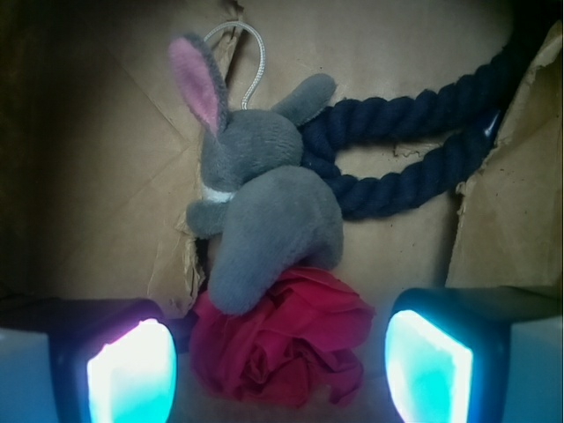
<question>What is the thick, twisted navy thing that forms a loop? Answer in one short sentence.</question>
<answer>It is a dark blue rope.</answer>
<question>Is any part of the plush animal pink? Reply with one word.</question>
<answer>Yes</answer>
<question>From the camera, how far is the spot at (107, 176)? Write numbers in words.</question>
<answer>twelve centimetres</answer>
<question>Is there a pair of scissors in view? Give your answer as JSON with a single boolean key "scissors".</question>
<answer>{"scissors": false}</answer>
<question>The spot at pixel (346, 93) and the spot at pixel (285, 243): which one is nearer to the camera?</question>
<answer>the spot at pixel (285, 243)</answer>
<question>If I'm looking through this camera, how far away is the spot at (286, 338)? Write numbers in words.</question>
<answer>eight centimetres</answer>
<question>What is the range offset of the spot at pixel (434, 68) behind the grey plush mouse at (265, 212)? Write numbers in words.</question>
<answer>three centimetres</answer>
